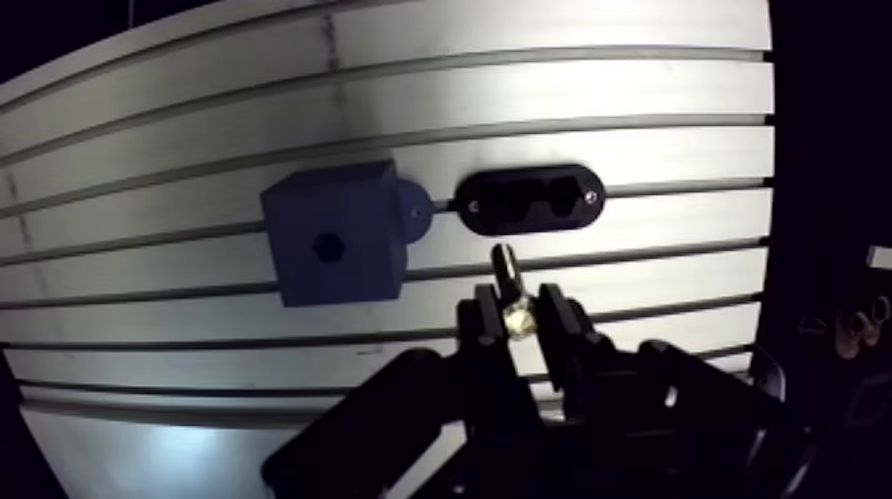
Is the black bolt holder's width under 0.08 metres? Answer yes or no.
yes

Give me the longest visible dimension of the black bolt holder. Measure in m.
0.107 metres

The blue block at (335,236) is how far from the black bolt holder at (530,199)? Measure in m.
0.130 metres

